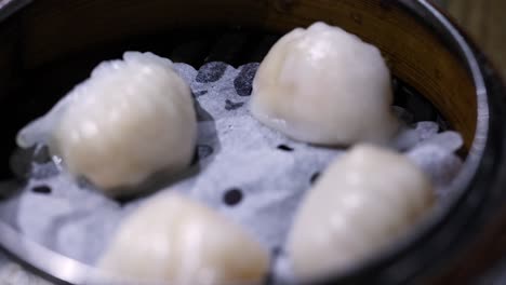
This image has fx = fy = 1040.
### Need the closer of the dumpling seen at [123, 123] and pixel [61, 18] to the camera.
The dumpling seen at [123, 123]

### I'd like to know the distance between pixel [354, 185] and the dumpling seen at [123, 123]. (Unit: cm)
7.6 centimeters

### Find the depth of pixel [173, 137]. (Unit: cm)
32.8 centimeters

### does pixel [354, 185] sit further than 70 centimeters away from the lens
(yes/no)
No

